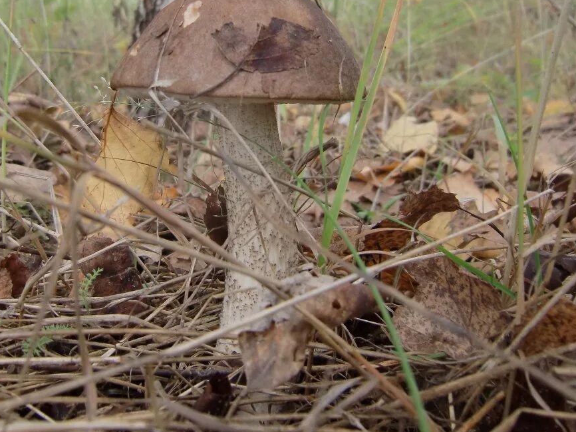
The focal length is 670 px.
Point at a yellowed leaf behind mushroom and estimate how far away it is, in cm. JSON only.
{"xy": [126, 166], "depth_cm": 27.0}
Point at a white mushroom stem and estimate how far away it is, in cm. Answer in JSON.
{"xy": [255, 206], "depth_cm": 22.0}
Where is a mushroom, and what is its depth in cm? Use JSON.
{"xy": [247, 92], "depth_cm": 18.9}
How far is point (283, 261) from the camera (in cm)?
23.2
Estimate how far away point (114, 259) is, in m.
0.249
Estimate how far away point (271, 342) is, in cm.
16.4
